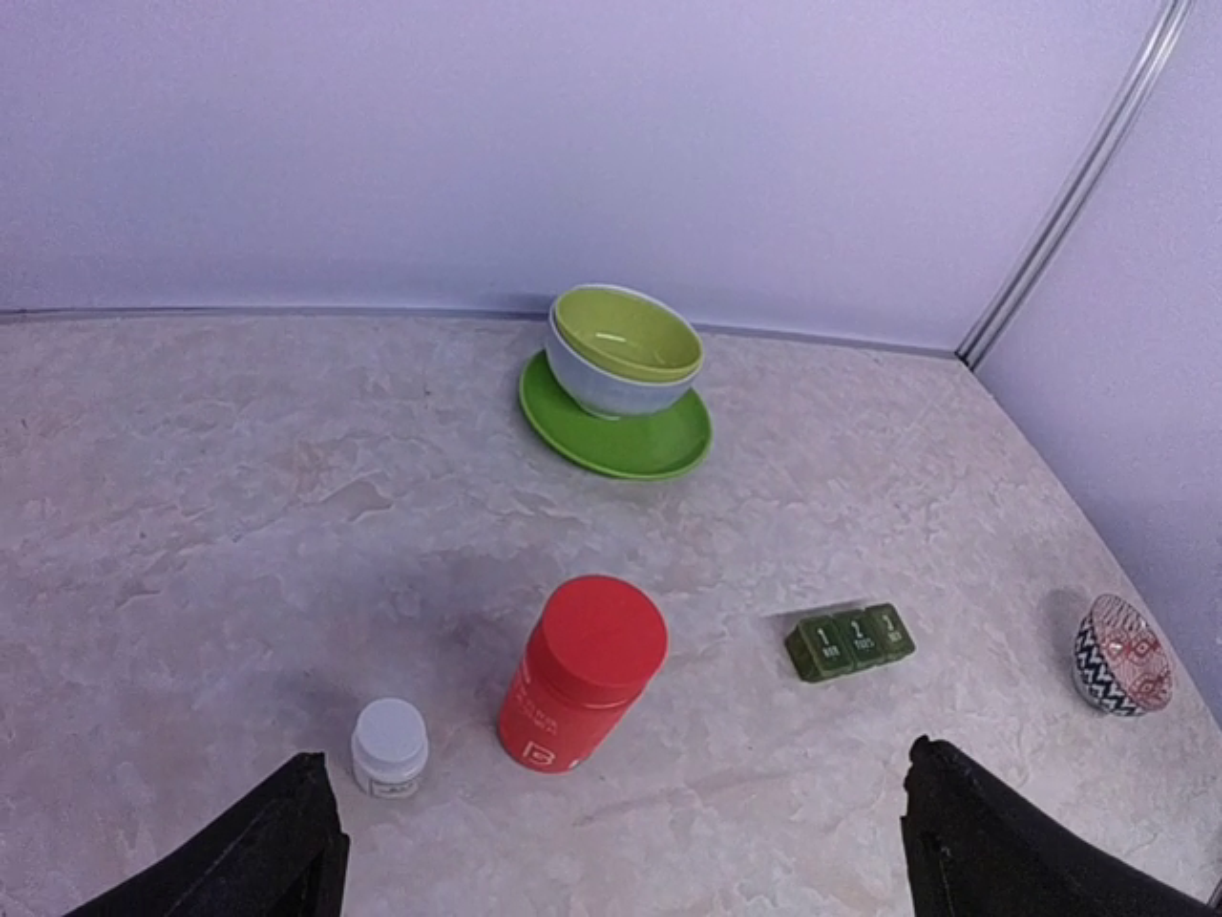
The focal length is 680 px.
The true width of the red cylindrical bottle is 1.8 inches.
